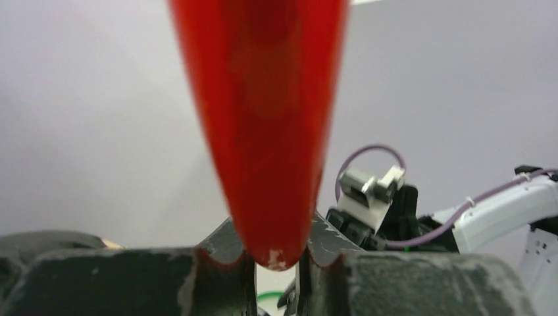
The distance from the camera to the spot at pixel (65, 217) exceeds that to the spot at pixel (254, 192) by 554 mm.
In this photo, of the spot at pixel (106, 223) and the spot at pixel (374, 239), the one closer to the camera is the spot at pixel (374, 239).
The real-world distance between the spot at pixel (537, 276) and the spot at pixel (254, 192) is approximately 571 mm.
Looking through the camera, the spot at pixel (540, 207) is about 410 mm away.
Looking at the spot at pixel (537, 276) and the spot at pixel (141, 40), what sits nearer the lens is the spot at pixel (537, 276).
A string stretched from the spot at pixel (374, 239) to the spot at pixel (106, 223) would measure 653 mm.
